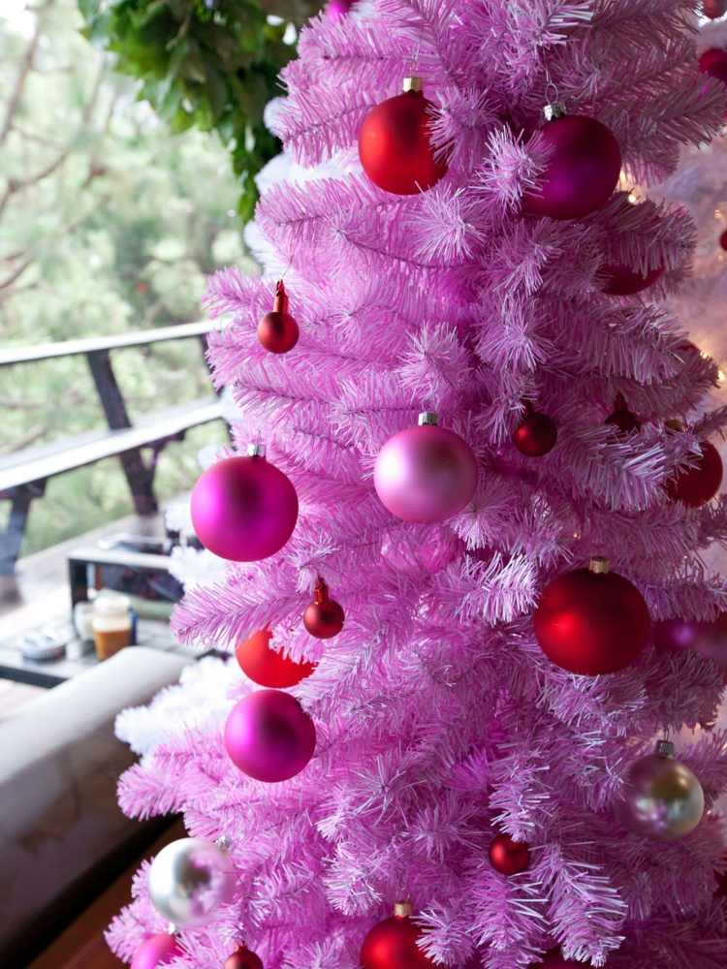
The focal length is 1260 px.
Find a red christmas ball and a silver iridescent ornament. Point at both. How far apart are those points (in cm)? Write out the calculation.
Red christmas ball: pixel (592, 620), depth ≈ 85.4 cm
Silver iridescent ornament: pixel (662, 796), depth ≈ 91.1 cm
Offset across the image ≈ 14.6 cm
Depth offset = 91.1 - 85.4 = 5.7 cm
Distance = √(offset across the image² + depth offset²) = √(14.6² + 5.7²) = 15.7 cm
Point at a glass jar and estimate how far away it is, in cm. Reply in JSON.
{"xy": [110, 623], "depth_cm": 181.1}
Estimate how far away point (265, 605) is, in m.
0.936
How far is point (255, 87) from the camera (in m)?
1.729
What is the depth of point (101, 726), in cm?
133.9
